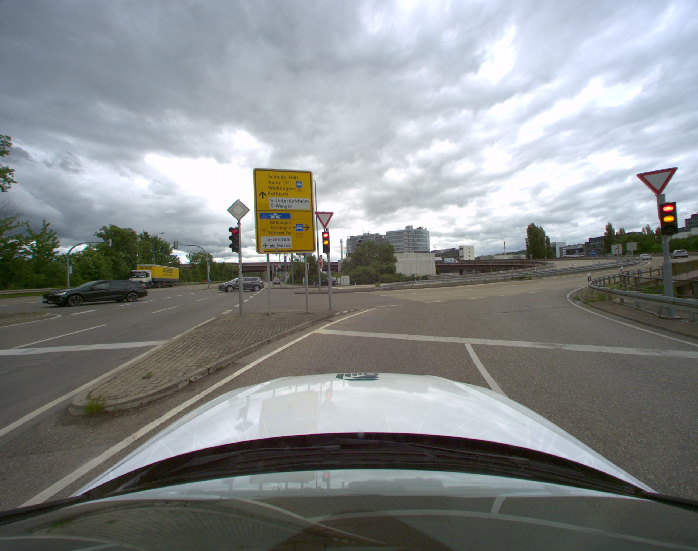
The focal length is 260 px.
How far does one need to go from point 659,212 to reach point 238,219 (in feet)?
43.7

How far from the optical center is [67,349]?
18.9ft

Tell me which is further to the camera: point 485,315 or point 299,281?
point 299,281

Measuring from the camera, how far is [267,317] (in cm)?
948

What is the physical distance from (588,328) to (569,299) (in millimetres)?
8329

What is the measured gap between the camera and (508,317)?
8596mm

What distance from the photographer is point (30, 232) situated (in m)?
29.9

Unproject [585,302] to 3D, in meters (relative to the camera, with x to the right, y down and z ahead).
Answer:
(10.45, 1.29, 11.76)

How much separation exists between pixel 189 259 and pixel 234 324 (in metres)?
84.6

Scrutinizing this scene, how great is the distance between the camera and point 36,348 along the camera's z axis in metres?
5.82

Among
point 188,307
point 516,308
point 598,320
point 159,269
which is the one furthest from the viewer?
point 159,269

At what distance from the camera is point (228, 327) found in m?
7.29

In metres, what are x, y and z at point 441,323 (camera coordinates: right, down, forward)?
(2.63, 1.46, 7.82)

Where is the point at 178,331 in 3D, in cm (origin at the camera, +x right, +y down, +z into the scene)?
(-504, 163, 749)

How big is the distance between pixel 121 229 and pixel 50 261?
12306 millimetres

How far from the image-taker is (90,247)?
37.8 m

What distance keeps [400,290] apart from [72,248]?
39743 mm

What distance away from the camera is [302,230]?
33.9ft

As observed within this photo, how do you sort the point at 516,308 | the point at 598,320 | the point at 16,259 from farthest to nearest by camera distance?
the point at 16,259
the point at 516,308
the point at 598,320

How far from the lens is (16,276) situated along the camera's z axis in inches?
986

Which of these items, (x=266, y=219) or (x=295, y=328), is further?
(x=266, y=219)

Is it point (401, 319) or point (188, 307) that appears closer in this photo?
point (401, 319)

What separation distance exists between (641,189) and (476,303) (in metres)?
6.88
